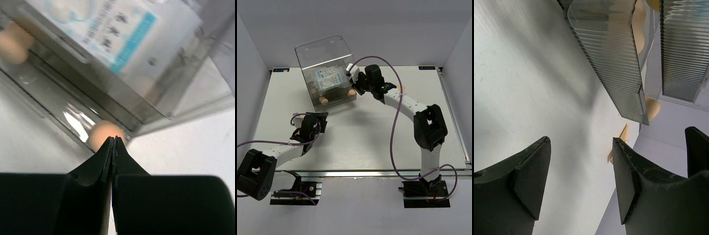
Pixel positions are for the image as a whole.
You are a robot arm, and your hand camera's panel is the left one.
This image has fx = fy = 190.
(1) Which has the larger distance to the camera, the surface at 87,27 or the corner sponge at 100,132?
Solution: I think the corner sponge at 100,132.
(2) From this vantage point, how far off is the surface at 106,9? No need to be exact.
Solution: It's about 16 centimeters away.
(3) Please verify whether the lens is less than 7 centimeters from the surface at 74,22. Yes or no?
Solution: no
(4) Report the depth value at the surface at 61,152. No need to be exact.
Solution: Around 29 centimeters.
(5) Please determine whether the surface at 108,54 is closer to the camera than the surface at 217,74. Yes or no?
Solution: yes
